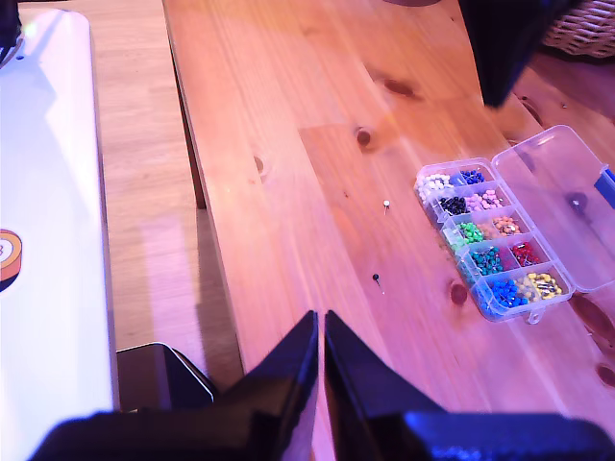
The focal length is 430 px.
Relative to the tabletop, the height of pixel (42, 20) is 0 centimetres.
